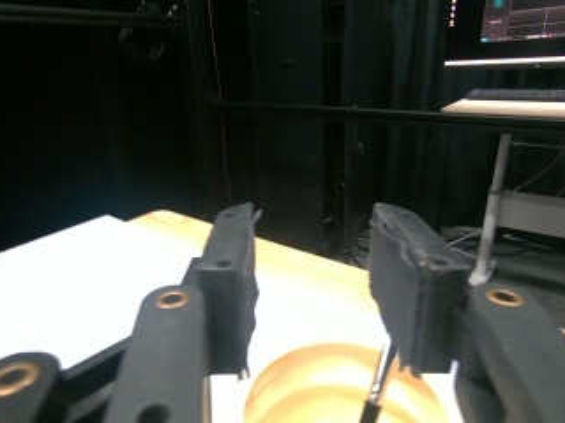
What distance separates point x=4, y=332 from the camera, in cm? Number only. 35.4
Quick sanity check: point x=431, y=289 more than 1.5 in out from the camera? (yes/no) yes
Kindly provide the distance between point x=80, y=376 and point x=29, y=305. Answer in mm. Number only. 412
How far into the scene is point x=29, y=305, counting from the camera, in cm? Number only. 39.2
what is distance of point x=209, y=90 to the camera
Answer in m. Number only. 1.374
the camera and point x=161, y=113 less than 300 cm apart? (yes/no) yes
